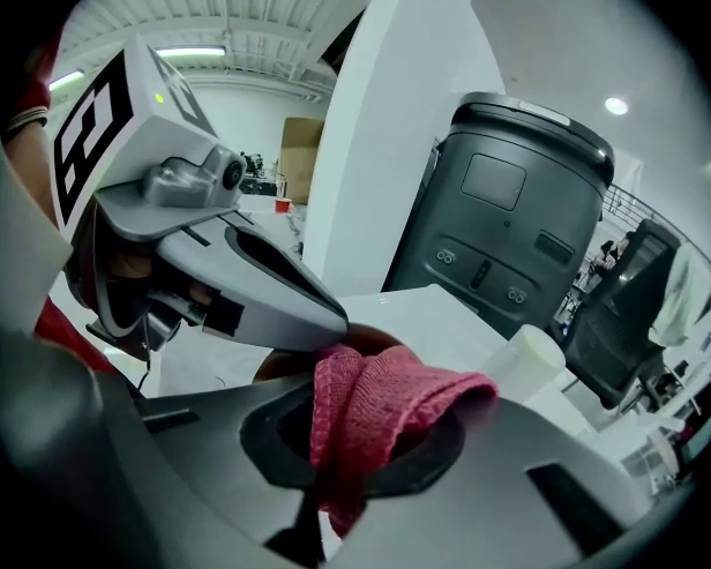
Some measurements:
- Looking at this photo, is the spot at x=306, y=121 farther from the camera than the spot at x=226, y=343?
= Yes
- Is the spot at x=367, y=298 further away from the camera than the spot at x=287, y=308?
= Yes
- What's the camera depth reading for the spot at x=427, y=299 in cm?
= 34.3
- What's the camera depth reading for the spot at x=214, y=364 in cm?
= 14.6
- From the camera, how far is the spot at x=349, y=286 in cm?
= 55.0
